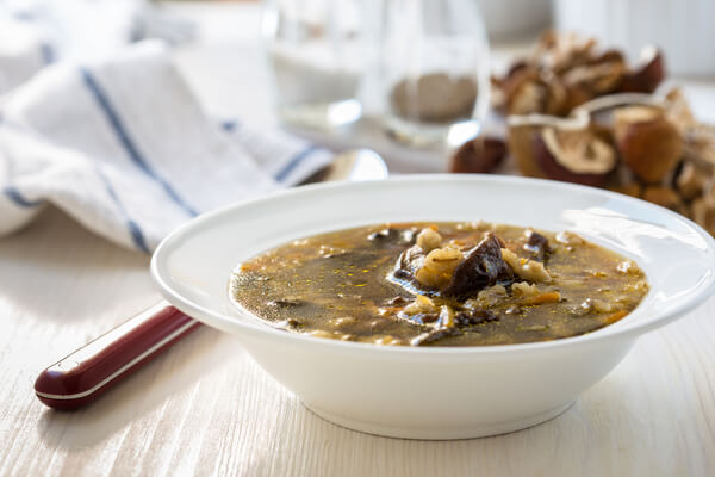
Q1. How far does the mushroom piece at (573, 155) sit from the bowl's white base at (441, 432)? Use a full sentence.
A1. The bowl's white base at (441, 432) and the mushroom piece at (573, 155) sit about 29.7 centimeters from each other.

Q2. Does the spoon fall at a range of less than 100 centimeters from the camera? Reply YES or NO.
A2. YES.

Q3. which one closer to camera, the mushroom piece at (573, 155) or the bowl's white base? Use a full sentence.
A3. Between the mushroom piece at (573, 155) and the bowl's white base, the one that comes first in depth is the bowl's white base.

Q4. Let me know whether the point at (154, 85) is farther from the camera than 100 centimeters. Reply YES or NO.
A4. NO.

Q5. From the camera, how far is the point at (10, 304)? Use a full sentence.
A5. Relative to the camera, the point at (10, 304) sits at a depth of 64.1 centimeters.

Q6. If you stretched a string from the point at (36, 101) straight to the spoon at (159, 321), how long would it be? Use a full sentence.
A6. distance from the point at (36, 101) to the spoon at (159, 321) is roughly 25.5 centimeters

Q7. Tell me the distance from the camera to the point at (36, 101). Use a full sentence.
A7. The range from the camera to the point at (36, 101) is 77.9 centimeters.

